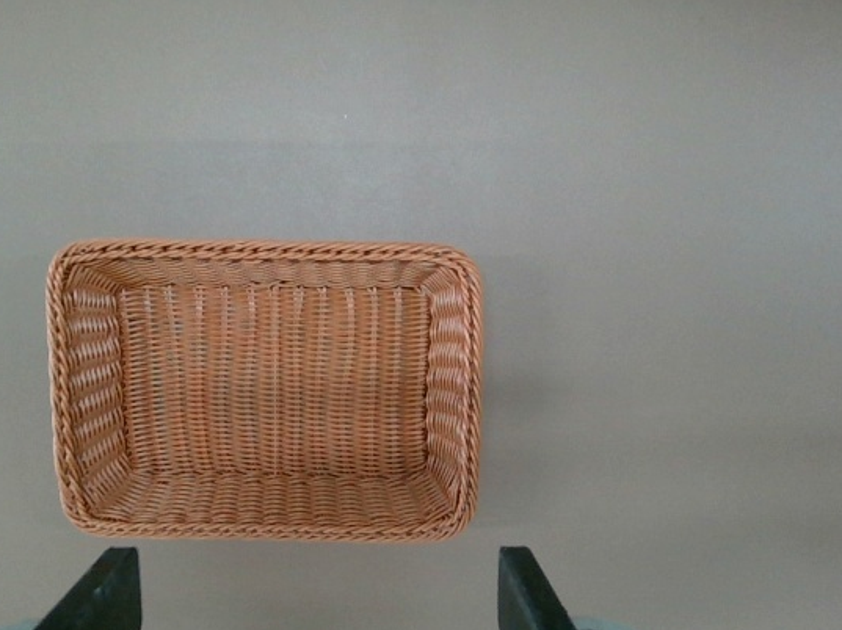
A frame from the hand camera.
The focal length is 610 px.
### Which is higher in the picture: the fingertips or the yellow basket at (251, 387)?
The yellow basket at (251, 387)

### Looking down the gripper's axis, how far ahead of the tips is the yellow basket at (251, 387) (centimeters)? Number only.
37.2

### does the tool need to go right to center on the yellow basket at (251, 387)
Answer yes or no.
No

